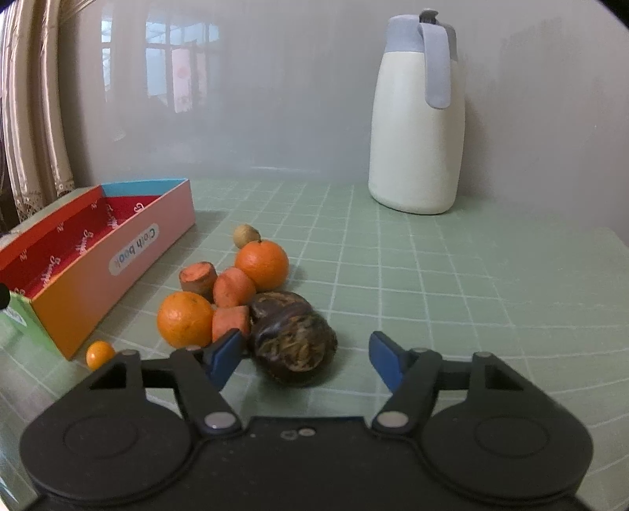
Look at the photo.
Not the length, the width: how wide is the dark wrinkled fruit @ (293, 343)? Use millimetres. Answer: Around 43 millimetres, I'd say.
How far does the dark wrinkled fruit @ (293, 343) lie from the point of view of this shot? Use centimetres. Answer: Estimated at 14.5 centimetres.
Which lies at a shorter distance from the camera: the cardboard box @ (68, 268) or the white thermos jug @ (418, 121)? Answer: Looks like the cardboard box.
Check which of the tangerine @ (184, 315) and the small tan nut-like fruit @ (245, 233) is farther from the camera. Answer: The small tan nut-like fruit is further away.
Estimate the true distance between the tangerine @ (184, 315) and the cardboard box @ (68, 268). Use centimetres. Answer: About 10.4 centimetres.
